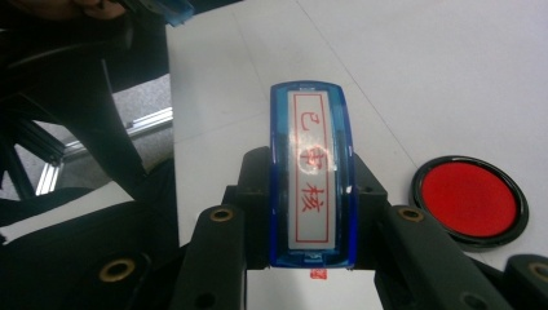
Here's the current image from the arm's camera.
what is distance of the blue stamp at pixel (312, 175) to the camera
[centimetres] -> Approx. 7.7 centimeters
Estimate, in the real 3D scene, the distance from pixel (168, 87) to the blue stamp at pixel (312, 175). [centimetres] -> Approx. 159.3 centimeters
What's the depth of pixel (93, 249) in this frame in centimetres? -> Approx. 23.9 centimeters
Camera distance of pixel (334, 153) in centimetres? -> Approx. 7.9 centimeters
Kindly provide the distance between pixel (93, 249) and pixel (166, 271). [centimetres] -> Approx. 22.5 centimeters
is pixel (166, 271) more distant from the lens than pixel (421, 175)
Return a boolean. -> False
